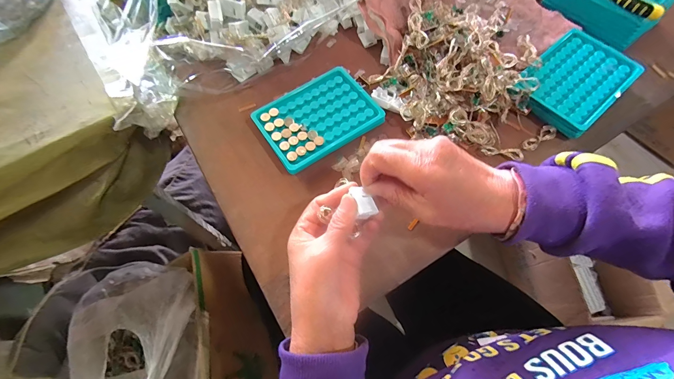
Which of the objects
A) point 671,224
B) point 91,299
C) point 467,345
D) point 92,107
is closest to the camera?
point 671,224

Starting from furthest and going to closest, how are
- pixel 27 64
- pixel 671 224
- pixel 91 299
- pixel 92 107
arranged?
pixel 91 299 → pixel 27 64 → pixel 92 107 → pixel 671 224

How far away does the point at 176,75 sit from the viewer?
1.351ft

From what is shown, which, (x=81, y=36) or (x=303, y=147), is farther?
(x=81, y=36)

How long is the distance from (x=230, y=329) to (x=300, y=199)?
1.055ft

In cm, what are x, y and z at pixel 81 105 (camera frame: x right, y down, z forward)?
(-29.7, -9.7, 36.3)

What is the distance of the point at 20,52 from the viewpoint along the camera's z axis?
16.43 inches

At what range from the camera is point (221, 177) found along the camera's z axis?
0.354 m

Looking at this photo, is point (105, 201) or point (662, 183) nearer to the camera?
point (662, 183)

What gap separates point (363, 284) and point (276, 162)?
168mm

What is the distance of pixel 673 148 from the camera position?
108.0cm

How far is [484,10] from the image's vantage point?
45.5cm

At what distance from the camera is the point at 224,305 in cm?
54.0

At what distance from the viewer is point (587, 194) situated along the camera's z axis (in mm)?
228

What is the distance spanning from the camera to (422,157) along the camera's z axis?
226 mm

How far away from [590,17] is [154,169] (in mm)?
661

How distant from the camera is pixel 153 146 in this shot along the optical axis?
0.471m

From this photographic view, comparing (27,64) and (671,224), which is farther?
(27,64)

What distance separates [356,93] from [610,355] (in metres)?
0.330

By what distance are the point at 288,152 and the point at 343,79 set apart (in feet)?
0.406

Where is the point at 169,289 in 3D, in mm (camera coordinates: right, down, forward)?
(-247, 147, 460)

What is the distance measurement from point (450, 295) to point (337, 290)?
374mm

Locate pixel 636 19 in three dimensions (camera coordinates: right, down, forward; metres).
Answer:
(0.371, -0.210, 0.387)
